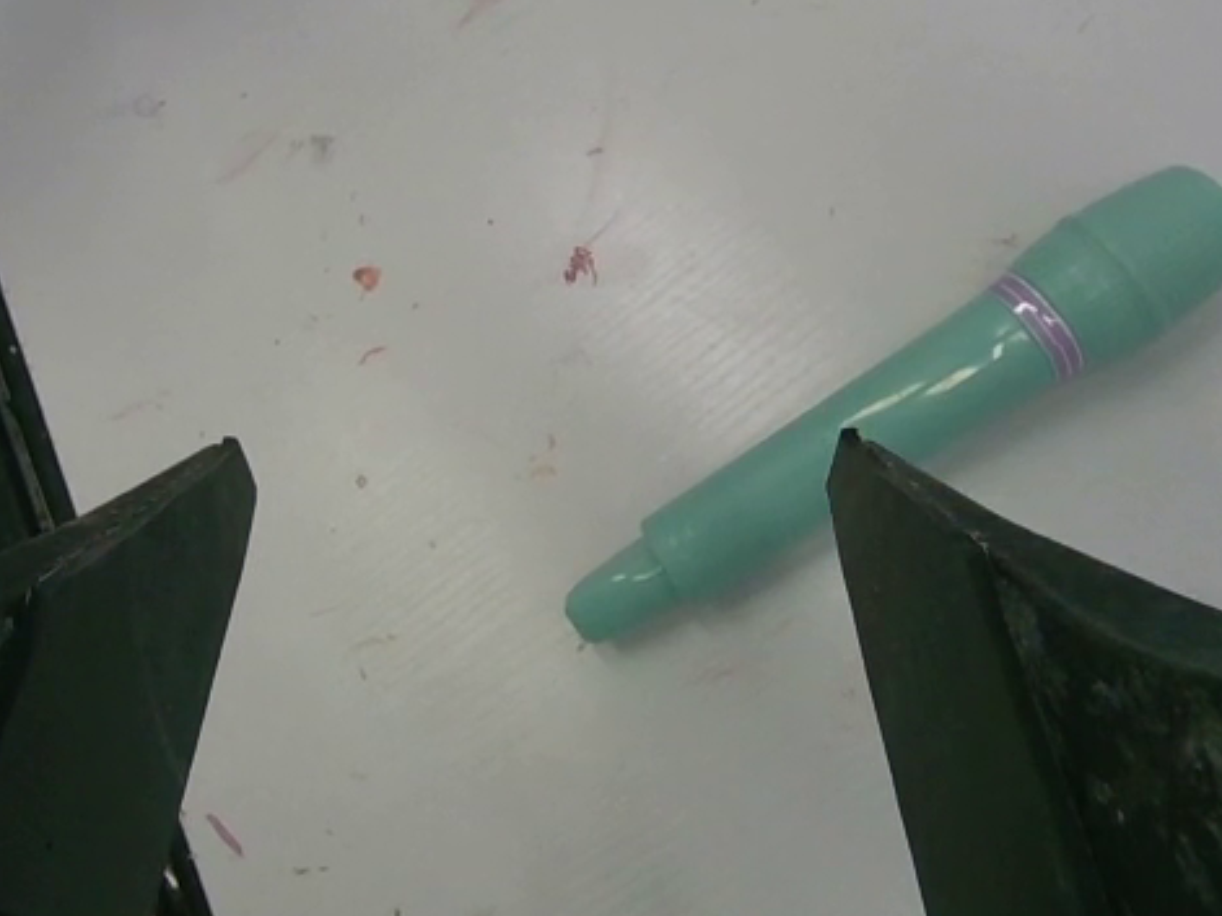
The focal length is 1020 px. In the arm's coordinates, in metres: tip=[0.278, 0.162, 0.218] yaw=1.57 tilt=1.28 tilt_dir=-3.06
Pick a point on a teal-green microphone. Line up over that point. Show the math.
Teal-green microphone: at (937, 385)
Going straight down, the gripper lands at: (738, 628)
Gap right in the picture ≈ 0.069 m
Gap up in the picture ≈ 0.063 m
Picture right, in the arm's axes = (cos(yaw), sin(yaw)) = (cos(1.57), sin(1.57)) = (0.001, 1.000)
Picture up, in the arm's axes = (-sin(yaw), cos(yaw)) = (-1.000, 0.001)
Move = gap right × picture right + gap up × picture up = 0.069 × (0.001, 1.000) + 0.063 × (-1.000, 0.001) = (-0.063, 0.069) m
New position = tip + move = (0.278, 0.162) + (-0.063, 0.069) = (0.215, 0.231) m
Distance to move = √((-0.063)² + 0.069²) = 0.093 m
Lined up already (within 0.02 m)? 0.093 ≥ 0.02, so no
